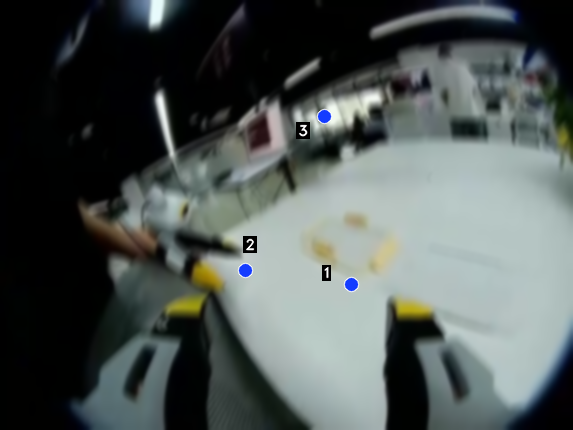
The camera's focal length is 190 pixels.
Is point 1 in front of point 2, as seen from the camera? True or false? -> true
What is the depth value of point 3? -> About 483.0 cm.
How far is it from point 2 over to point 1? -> I get 23.2 cm.
